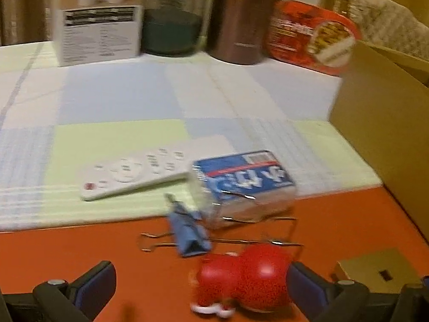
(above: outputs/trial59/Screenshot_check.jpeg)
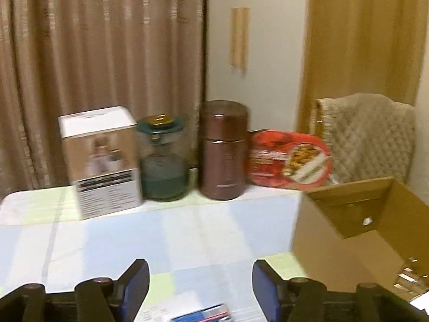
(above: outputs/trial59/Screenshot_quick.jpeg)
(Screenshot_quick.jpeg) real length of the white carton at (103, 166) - 8.3 inches
